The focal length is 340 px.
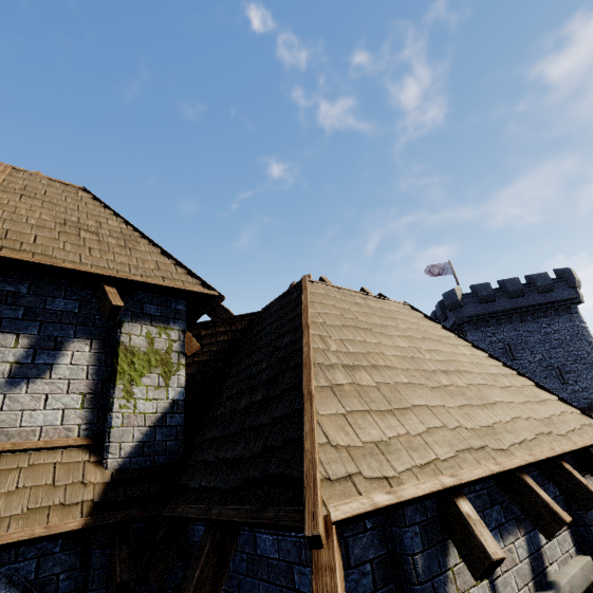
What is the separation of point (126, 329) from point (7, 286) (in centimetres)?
154

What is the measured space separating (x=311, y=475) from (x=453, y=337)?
5.75m

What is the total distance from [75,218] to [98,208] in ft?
3.07

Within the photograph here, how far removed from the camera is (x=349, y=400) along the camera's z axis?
10.6 ft

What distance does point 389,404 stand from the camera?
11.3 feet

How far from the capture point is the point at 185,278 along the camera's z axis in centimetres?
580

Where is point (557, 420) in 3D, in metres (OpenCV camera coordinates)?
(4.17, 1.98, 5.35)

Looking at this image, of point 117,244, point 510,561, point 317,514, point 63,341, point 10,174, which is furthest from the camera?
point 10,174

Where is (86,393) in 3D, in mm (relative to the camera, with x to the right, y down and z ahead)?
(-2805, 1307, 4541)

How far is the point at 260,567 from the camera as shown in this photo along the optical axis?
125 inches

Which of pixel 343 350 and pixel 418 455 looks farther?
pixel 343 350

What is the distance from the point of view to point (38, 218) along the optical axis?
214 inches

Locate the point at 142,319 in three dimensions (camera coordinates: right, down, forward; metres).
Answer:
(-2.35, 0.36, 5.19)

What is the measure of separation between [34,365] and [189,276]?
2506 millimetres

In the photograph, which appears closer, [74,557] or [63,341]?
[74,557]

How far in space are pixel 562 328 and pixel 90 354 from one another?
35586 mm

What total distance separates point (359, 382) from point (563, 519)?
2.31 meters

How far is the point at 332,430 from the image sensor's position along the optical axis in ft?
8.92

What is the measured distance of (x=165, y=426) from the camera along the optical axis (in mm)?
4745

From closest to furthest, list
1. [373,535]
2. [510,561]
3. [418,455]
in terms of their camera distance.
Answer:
[373,535]
[418,455]
[510,561]

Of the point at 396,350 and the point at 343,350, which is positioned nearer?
the point at 343,350

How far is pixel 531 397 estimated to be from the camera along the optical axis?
18.7ft

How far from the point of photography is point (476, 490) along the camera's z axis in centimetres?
376
